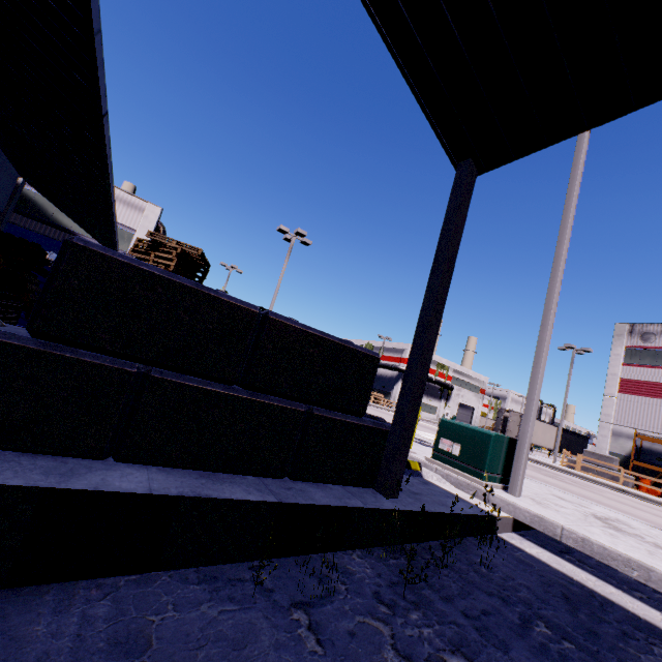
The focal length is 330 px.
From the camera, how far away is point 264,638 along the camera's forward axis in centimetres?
246

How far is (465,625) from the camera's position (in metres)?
3.13

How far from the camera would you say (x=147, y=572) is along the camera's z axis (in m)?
2.84

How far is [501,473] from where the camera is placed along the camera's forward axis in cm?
695

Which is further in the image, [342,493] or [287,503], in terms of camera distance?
[342,493]

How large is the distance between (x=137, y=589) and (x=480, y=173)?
706 cm

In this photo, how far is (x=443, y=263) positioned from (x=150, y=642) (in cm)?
535

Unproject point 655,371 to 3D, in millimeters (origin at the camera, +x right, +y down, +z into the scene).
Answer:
(29329, 3695, 29938)

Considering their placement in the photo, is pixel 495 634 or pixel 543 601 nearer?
pixel 495 634

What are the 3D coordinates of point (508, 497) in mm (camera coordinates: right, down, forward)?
(3352, 3137, 6254)

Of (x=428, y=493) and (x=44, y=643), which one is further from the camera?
(x=428, y=493)

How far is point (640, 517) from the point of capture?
11141 mm

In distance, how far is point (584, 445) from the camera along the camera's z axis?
40906 mm

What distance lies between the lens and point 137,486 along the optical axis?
2898 mm

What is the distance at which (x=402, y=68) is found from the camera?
514cm

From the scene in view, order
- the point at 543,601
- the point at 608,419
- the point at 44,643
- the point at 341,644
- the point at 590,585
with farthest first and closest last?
the point at 608,419 > the point at 590,585 > the point at 543,601 > the point at 341,644 > the point at 44,643

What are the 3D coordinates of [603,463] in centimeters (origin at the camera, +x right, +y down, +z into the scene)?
(2032, 991, 2467)

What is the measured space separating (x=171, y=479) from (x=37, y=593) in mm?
1108

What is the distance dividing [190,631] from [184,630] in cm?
4

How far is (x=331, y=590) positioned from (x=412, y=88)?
22.4 ft

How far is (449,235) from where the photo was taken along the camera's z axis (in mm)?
5387

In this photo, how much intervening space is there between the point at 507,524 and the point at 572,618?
7.07 ft

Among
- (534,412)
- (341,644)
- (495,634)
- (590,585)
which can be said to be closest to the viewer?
(341,644)
